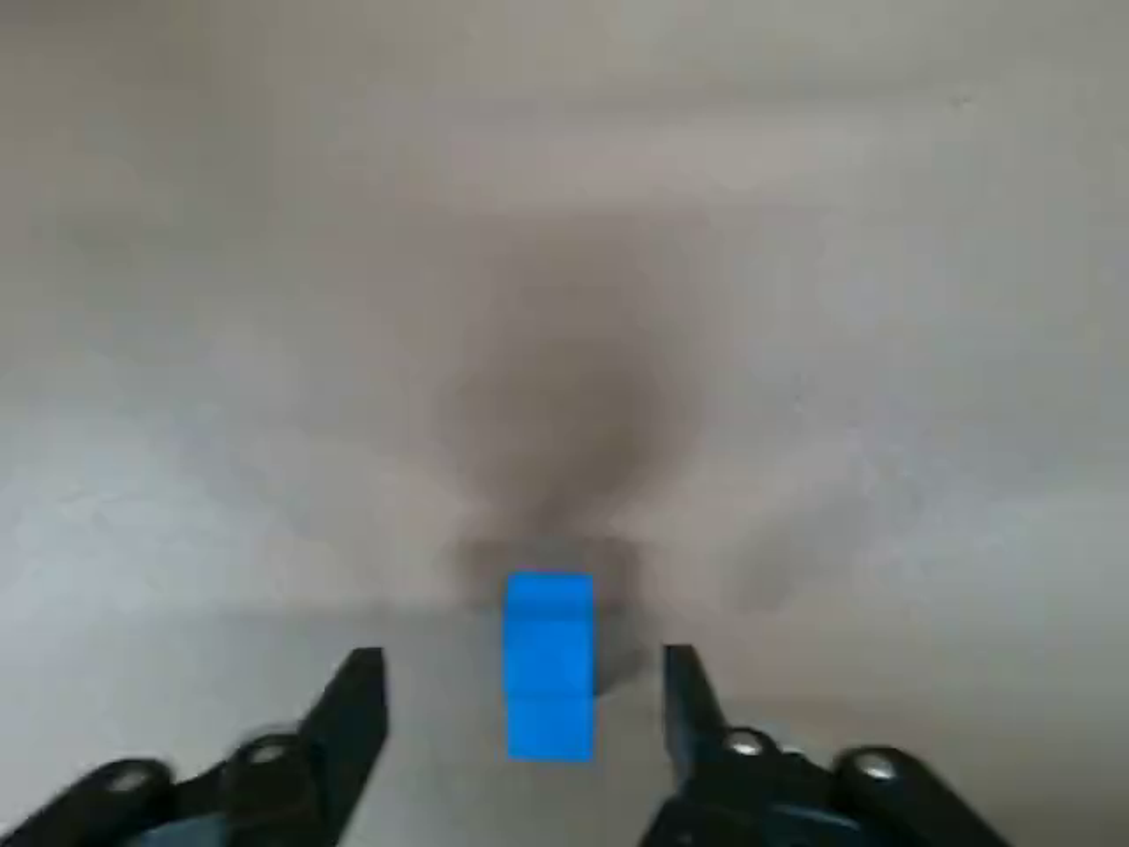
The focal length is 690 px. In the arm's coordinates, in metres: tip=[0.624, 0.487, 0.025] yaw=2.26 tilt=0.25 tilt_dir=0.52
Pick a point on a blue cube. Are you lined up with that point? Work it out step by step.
Blue cube: at (551, 662)
Spot straight below the gripper: (529, 665)
Offset right in the picture ≈ 0.007 m
Offset up in the picture ≈ 0.013 m
Picture right, in the arm's axes = (cos(yaw), sin(yaw)) = (cos(2.26), sin(2.26)) = (-0.636, 0.772)
Picture up, in the arm's axes = (-sin(yaw), cos(yaw)) = (-0.772, -0.636)
Move = offset right * picture right + offset up * picture up = 0.007 * (-0.636, 0.772) + 0.013 * (-0.772, -0.636) = (-0.014, -0.003) m
Target = tip + move = (0.624, 0.487) + (-0.014, -0.003) = (0.610, 0.484) m
Distance to move = sqrt((-0.014)^2 + (-0.003)^2) = 0.014 m
Lined up (within 0.02 m)? 0.014 < 0.02, so yes
